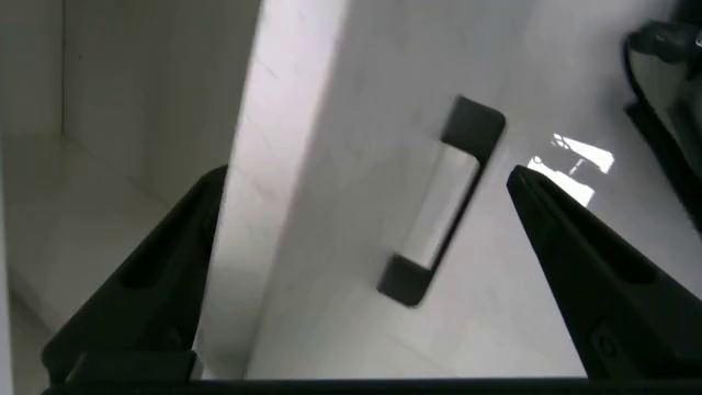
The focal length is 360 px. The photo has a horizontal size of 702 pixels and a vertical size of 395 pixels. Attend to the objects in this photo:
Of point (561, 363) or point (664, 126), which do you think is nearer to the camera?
point (664, 126)

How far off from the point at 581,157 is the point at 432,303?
332mm

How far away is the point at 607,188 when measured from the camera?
1.605 feet

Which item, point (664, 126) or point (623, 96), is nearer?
point (664, 126)

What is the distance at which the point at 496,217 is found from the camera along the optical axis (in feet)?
1.851

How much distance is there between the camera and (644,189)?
47.0 cm

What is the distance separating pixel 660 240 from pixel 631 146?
0.429ft

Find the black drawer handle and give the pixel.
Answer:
(439, 204)

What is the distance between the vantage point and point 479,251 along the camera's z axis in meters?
0.586

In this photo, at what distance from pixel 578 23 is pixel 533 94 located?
0.328 ft

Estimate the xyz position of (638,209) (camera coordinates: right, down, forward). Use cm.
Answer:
(38.7, 0.8, 47.6)

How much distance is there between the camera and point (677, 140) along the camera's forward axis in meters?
0.350

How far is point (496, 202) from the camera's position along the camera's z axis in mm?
560

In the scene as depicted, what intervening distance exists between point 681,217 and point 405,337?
1.497 ft

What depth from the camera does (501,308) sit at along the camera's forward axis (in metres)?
0.586

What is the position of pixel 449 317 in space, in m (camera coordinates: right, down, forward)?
(0.176, 0.202, 0.632)

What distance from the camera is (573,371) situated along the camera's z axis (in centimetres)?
54.9
